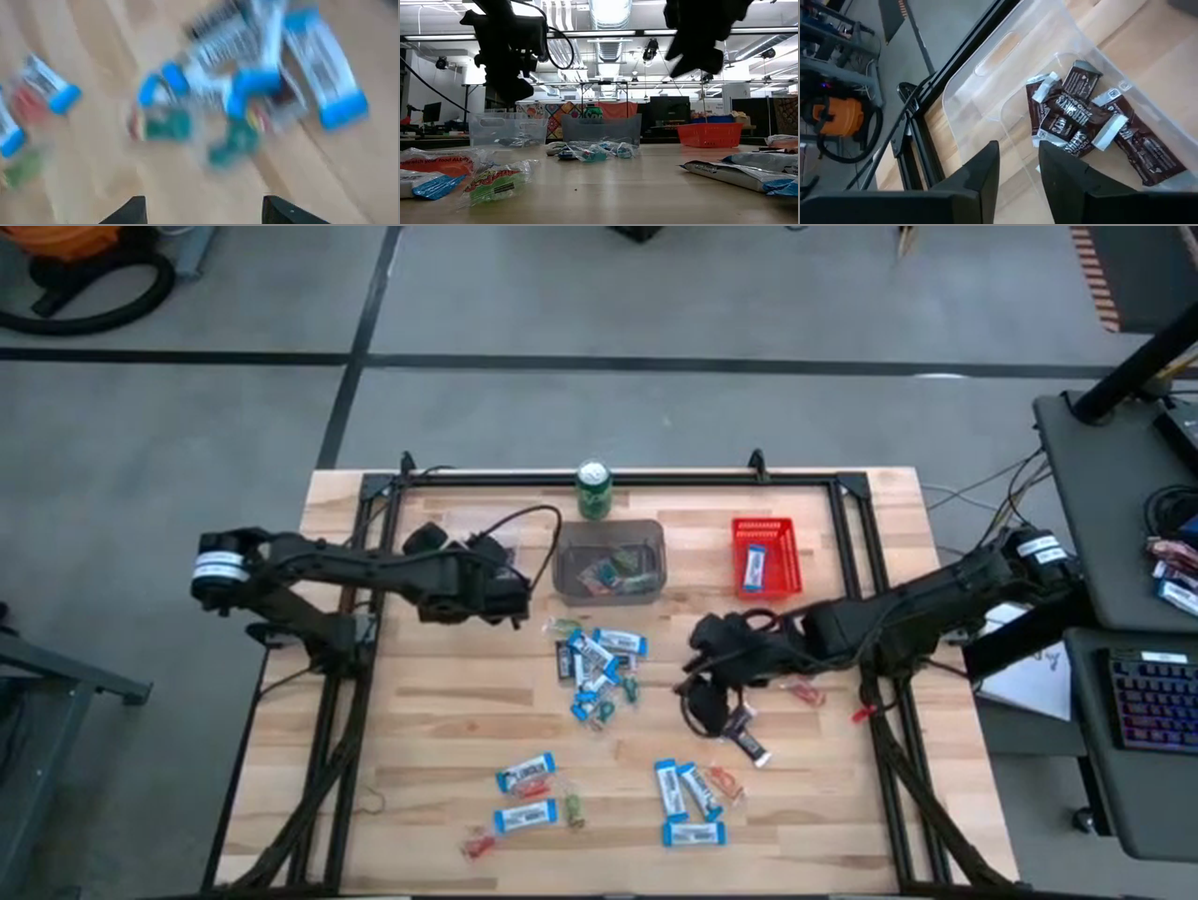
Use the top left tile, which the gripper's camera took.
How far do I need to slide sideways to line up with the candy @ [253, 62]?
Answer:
Best guess: 4.4 centimeters to the right.
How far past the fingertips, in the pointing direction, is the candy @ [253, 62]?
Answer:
Around 16.1 centimeters forward.
